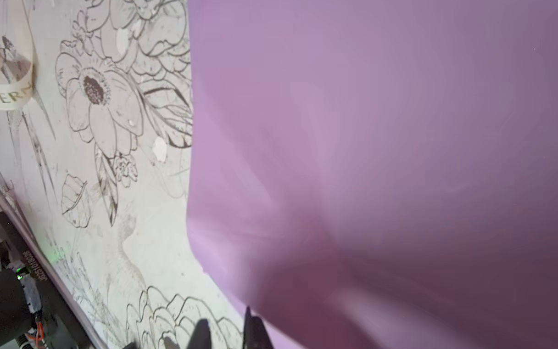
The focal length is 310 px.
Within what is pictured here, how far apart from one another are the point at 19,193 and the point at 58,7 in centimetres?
20.0

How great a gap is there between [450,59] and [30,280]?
1.169ft

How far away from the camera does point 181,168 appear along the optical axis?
145 millimetres

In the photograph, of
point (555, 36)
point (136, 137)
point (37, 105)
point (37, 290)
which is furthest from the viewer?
point (37, 290)

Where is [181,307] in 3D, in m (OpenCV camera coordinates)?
(-0.056, 0.069, 0.169)

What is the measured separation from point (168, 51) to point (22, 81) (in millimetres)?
151

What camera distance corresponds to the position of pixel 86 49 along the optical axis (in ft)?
0.542

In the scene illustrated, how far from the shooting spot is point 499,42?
76 mm

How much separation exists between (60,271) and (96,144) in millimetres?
150

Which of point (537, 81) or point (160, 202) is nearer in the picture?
point (537, 81)

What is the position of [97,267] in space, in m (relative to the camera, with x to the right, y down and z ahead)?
(-0.137, 0.065, 0.215)

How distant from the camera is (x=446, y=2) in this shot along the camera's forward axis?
3.04 inches

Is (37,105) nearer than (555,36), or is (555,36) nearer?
(555,36)

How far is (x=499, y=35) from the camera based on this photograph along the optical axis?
0.076m

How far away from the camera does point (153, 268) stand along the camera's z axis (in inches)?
6.90

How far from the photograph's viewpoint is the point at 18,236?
0.292m

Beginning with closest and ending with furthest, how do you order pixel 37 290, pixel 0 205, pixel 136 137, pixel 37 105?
pixel 136 137 → pixel 37 105 → pixel 37 290 → pixel 0 205

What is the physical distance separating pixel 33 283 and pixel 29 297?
0.039 ft

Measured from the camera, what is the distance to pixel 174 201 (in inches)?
6.01

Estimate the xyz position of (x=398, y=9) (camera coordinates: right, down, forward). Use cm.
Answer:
(2.8, -3.7, 7.9)

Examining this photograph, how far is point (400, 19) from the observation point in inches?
3.11

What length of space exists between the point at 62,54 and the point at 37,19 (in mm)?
39

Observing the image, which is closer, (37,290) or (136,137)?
(136,137)
